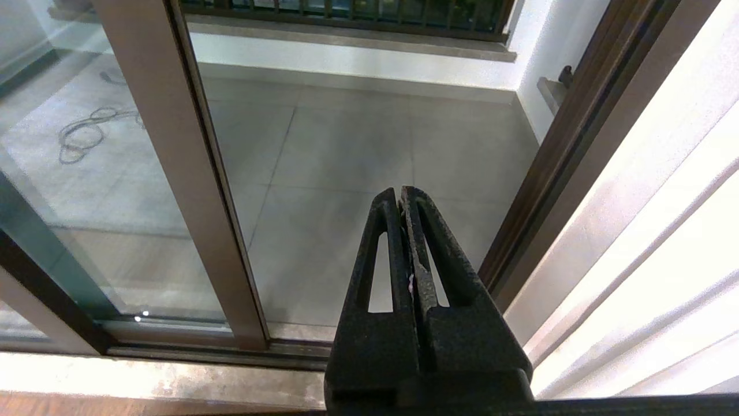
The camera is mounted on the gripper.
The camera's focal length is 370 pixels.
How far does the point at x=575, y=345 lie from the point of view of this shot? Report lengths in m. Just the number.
0.571
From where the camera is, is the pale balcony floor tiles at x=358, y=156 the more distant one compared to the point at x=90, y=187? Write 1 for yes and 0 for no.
1
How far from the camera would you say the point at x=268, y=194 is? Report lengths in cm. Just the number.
148.4
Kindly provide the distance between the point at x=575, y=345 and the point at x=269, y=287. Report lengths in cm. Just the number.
92.4
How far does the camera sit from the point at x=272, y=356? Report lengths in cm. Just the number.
105.5
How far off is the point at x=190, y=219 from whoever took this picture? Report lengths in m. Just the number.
0.678
